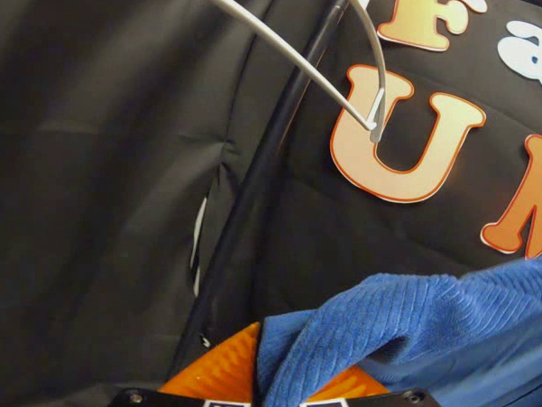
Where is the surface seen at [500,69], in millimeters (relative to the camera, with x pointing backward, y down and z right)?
(-424, -338, 522)

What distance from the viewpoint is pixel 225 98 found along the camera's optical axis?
2.161 ft

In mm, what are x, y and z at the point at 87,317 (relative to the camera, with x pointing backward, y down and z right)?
(-530, 311, -435)

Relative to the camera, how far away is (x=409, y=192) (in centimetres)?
56.9

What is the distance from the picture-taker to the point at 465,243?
511 millimetres

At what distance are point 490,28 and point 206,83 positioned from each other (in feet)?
2.371

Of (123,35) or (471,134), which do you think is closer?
(123,35)

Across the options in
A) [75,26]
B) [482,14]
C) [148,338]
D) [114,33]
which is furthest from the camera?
[148,338]

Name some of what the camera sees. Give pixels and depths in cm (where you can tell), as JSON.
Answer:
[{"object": "cloth wall", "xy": [45, 176], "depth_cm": 34.1}, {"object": "hangers", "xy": [280, 23]}, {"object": "bright blue garment", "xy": [424, 311]}, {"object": "upright pole", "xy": [261, 167], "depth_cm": 25.6}]

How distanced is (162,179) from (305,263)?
1.402 ft

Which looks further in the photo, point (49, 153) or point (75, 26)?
point (49, 153)

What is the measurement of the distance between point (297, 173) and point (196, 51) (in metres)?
0.416

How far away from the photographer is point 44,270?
0.391m

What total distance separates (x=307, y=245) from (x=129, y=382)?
849 millimetres

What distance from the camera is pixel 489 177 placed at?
1.551 ft

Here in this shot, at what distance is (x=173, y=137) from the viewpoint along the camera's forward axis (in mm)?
565

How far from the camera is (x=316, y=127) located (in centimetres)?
69.2

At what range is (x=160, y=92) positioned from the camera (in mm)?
481
